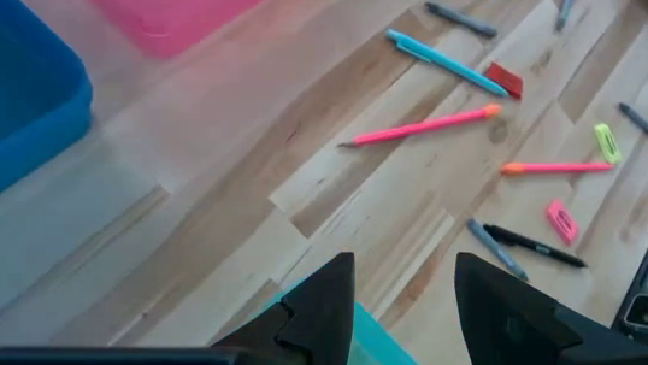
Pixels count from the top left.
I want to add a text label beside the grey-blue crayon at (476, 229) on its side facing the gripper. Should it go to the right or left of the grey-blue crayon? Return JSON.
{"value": "left"}
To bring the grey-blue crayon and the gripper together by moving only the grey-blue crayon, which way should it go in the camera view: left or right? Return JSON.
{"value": "left"}
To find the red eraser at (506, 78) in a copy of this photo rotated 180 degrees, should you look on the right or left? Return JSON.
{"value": "left"}
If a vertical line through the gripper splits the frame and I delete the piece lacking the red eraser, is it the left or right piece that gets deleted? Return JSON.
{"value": "left"}
